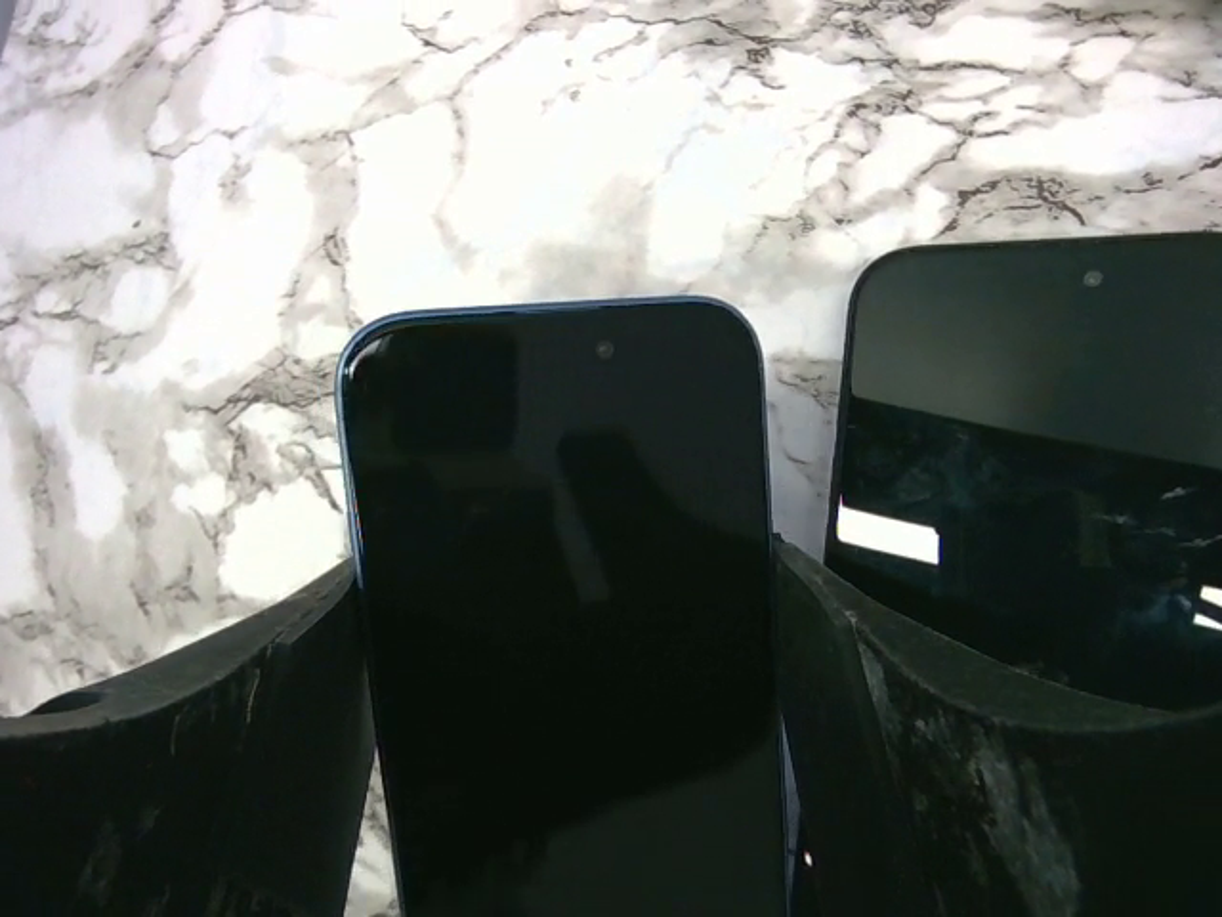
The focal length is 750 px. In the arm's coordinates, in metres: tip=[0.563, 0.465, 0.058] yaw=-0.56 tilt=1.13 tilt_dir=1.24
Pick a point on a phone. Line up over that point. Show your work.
Phone: pixel (558, 459)
Spot straight below the gripper: (585, 561)
Offset right in the picture ≈ 0.010 m (measured parallel to the ground, though from here the point appears left of the landing spot)
Offset up in the picture ≈ 0.014 m
Picture right, in the arm's axes = (cos(yaw), sin(yaw)) = (cos(-0.56), sin(-0.56)) = (0.847, -0.531)
Picture up, in the arm's axes = (-sin(yaw), cos(yaw)) = (0.531, 0.847)
Move = offset right × picture right + offset up × picture up = 0.010 × (0.847, -0.531) + 0.014 × (0.531, 0.847) = (0.016, 0.007) m
Goal = tip + move = (0.563, 0.465) + (0.016, 0.007) = (0.579, 0.472) m
Length of the move = √(0.016² + 0.007²) = 0.017 m
Lined up already (within 0.02 m)? 0.017 < 0.02, so yes
